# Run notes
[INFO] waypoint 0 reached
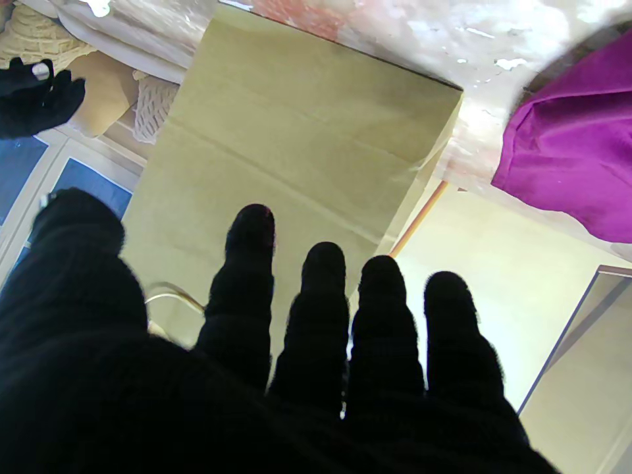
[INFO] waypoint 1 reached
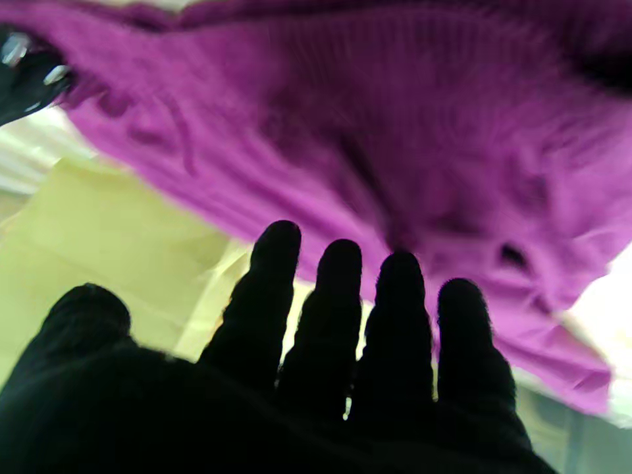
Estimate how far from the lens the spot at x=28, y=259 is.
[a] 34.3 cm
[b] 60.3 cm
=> [a]
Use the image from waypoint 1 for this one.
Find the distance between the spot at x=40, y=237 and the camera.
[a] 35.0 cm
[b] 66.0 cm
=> [a]
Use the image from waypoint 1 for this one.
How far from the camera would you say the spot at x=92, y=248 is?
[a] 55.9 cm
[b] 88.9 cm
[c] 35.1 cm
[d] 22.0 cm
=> [c]
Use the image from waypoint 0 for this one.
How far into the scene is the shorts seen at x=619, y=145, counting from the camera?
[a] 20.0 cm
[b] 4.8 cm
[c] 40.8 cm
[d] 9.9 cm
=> [a]
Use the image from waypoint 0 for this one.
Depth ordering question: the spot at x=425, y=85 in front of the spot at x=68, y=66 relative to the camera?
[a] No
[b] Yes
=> [b]
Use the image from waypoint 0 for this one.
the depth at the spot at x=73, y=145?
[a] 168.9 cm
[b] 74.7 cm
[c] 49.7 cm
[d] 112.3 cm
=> [b]
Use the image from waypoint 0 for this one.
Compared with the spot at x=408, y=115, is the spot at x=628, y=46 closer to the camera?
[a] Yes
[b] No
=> [a]
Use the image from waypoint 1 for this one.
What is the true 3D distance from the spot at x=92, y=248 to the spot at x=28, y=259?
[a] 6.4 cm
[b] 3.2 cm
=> [a]
